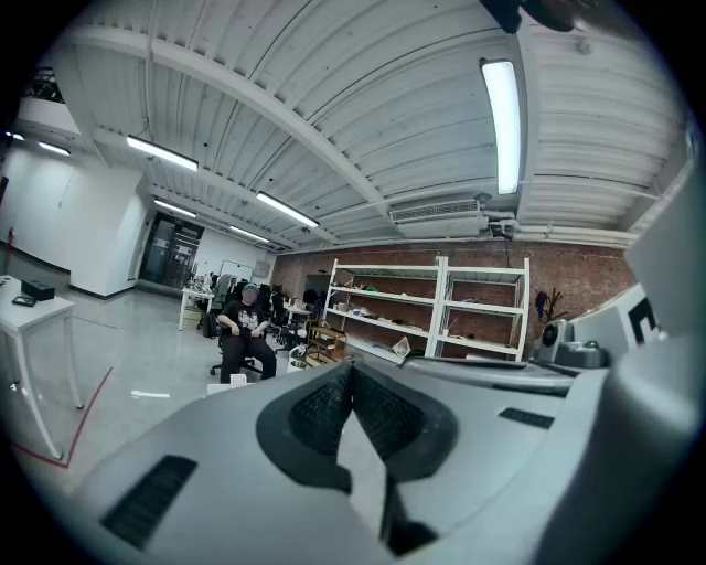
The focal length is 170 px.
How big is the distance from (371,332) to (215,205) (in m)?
4.921

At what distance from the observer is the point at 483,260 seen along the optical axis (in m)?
2.119

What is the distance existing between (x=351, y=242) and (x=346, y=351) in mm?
2418

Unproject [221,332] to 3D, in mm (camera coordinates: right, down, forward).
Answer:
(-1479, 574, 1580)

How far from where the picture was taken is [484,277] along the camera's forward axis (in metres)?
1.847

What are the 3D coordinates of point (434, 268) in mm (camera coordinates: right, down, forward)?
(1047, -173, 1980)

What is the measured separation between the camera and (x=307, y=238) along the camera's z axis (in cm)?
508.6

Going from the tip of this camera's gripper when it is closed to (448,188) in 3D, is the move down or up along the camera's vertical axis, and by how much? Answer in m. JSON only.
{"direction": "up", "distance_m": 1.156}

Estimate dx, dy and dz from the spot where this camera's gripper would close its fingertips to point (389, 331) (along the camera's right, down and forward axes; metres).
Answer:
(0.682, 0.826, 2.759)

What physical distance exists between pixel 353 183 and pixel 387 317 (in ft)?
7.333

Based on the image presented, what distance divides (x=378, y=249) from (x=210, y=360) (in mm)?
3496

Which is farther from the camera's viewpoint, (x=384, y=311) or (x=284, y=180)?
(x=384, y=311)

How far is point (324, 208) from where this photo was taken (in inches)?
120.89

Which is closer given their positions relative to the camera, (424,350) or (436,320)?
(436,320)

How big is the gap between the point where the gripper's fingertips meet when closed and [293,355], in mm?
1311

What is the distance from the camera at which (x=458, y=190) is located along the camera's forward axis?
179.8cm

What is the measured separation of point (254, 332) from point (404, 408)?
207.2 cm

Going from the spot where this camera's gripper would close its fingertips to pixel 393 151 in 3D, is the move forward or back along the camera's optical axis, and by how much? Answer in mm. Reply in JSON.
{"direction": "forward", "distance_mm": 1425}

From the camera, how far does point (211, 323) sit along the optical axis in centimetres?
246.4

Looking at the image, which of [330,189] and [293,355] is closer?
[293,355]

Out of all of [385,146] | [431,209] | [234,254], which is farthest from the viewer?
[234,254]

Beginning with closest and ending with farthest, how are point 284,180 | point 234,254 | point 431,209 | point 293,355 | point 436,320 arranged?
point 293,355 < point 436,320 < point 431,209 < point 284,180 < point 234,254

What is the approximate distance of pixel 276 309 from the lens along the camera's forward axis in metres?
3.803

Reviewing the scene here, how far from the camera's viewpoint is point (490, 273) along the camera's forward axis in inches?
64.67

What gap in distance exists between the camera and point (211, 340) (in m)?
2.365

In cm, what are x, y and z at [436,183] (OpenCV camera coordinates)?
(109.7, -127.6, 183.8)

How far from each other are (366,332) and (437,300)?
166.0cm
